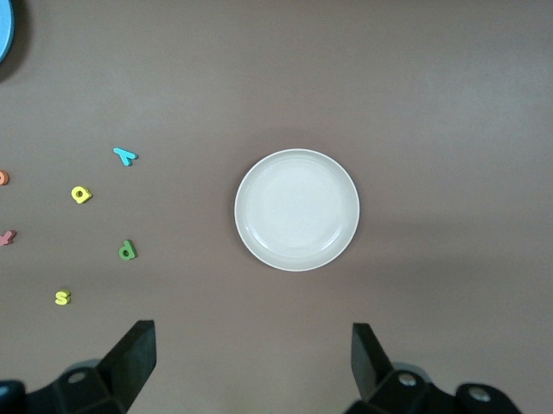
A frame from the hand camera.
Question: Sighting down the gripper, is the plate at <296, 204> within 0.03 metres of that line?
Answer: No

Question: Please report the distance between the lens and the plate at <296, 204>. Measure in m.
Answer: The depth of the plate at <296, 204> is 0.55 metres.

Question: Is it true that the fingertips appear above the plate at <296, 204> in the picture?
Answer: No.

